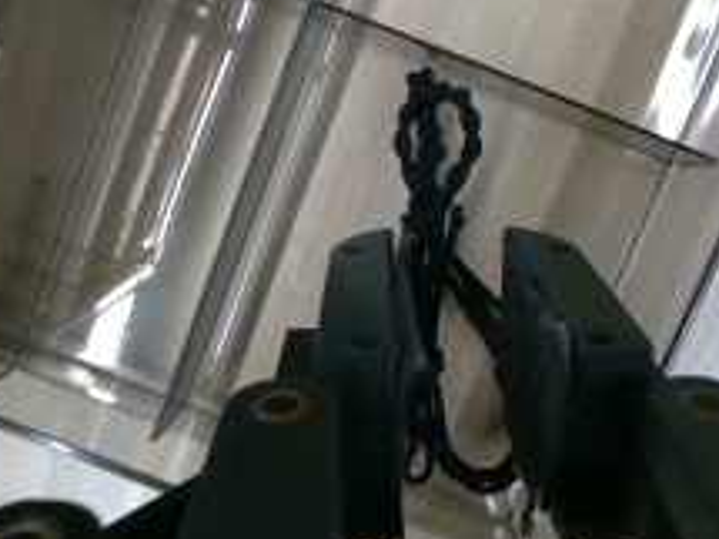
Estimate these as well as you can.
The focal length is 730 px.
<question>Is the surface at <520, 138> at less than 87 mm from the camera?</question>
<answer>no</answer>
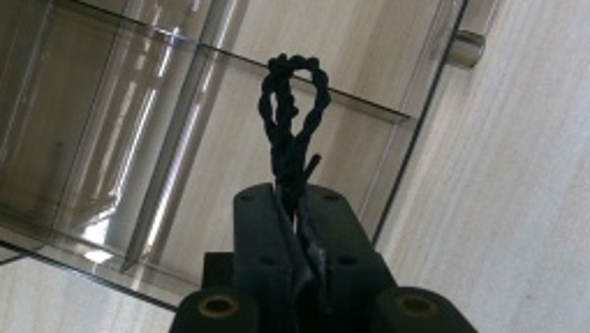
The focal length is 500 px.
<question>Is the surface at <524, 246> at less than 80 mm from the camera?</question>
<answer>no</answer>
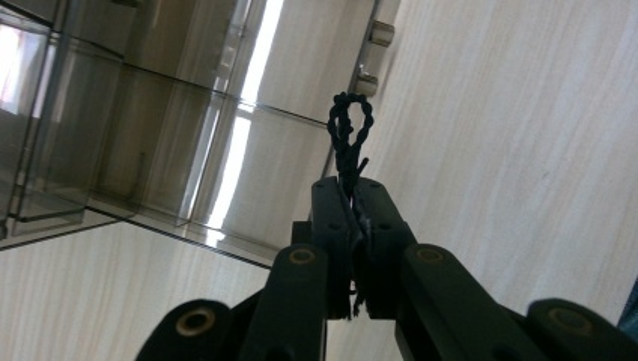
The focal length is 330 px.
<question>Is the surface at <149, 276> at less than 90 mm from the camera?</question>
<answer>no</answer>
